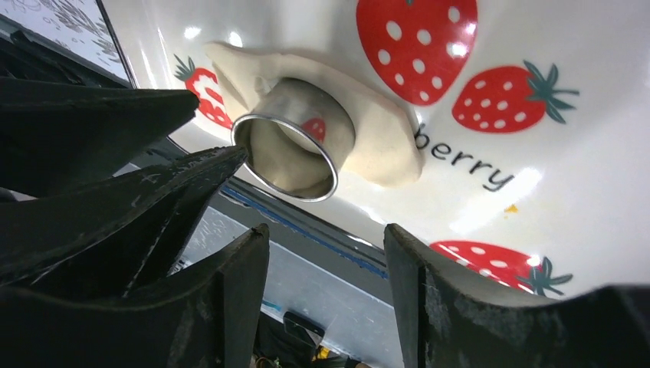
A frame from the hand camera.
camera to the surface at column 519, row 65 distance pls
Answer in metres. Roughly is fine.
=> 0.12 metres.
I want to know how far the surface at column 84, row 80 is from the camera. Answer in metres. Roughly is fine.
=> 0.28 metres.
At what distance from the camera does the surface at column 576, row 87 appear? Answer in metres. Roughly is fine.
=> 0.12 metres.
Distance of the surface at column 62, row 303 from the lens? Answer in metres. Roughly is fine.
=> 0.04 metres.
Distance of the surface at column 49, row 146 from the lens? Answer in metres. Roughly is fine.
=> 0.12 metres.
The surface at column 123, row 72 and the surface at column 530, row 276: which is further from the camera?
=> The surface at column 123, row 72.
